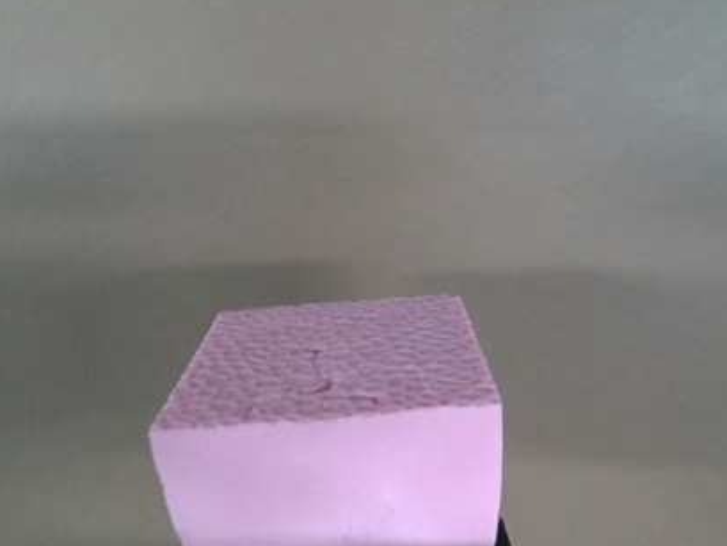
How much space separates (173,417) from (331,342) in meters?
0.039

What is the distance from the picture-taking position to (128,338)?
260 mm

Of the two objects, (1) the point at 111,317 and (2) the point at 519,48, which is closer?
(2) the point at 519,48

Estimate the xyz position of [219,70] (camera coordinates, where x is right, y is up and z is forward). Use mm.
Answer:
(-48, 68, 236)

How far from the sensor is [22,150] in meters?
0.248

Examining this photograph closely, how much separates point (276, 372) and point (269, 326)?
2.6cm

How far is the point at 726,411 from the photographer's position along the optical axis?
9.73 inches

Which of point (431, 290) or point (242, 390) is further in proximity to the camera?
point (431, 290)

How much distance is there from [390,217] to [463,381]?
0.124 metres

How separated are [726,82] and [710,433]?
0.127m

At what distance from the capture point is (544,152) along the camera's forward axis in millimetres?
232

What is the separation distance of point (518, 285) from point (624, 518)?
4.12 inches

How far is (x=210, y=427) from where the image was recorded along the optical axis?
0.381 feet

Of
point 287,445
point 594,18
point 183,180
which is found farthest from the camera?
point 183,180

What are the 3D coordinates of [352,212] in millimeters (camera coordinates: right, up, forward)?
(-3, 21, 242)

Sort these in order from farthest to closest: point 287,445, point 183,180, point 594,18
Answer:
point 183,180 > point 594,18 > point 287,445

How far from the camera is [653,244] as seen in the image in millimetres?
236

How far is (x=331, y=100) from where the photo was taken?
23.5cm

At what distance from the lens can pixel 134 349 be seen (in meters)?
0.261

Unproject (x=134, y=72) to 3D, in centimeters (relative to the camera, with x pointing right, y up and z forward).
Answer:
(-7.7, 6.8, 23.8)

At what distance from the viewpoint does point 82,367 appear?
0.265m

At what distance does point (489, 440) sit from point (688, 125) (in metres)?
0.160

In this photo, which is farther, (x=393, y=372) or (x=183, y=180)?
(x=183, y=180)
